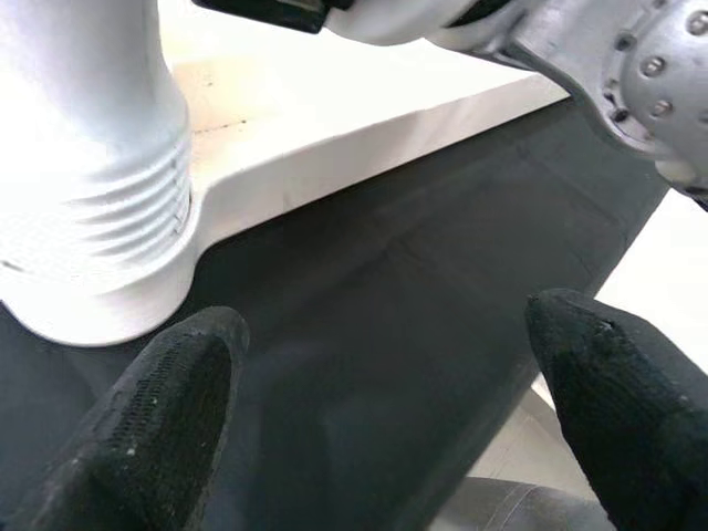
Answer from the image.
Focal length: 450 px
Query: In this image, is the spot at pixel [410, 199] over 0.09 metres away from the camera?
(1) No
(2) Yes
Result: 2
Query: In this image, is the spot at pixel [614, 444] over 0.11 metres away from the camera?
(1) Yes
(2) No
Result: 2
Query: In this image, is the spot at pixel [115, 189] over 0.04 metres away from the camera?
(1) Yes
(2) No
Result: 1
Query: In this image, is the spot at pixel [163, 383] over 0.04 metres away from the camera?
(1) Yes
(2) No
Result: 1
